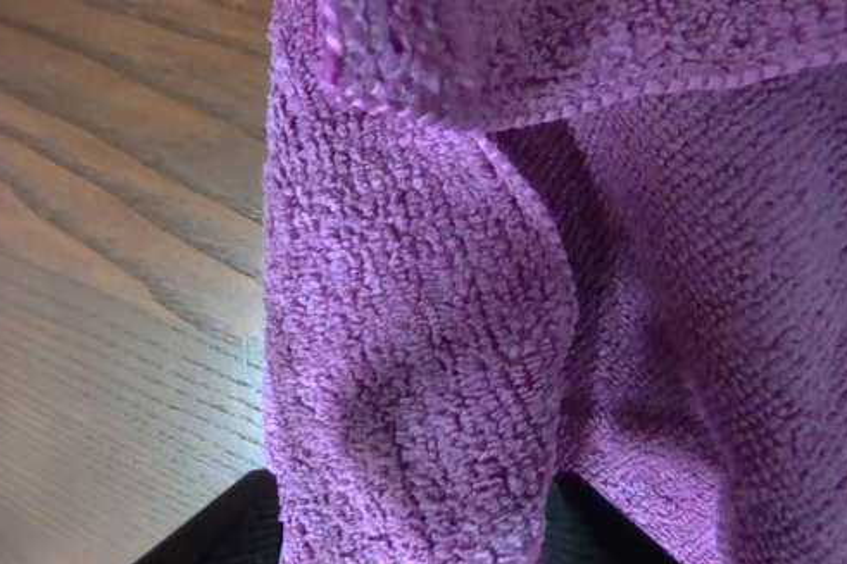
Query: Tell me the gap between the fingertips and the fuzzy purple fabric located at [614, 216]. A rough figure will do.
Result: 6 centimeters
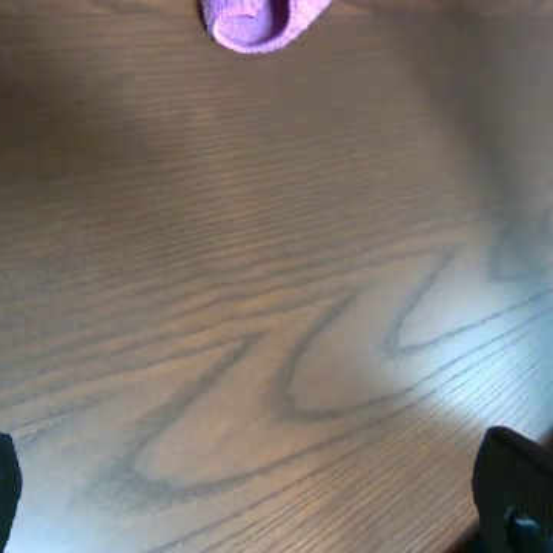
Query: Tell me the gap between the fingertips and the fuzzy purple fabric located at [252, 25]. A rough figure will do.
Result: 27 centimeters
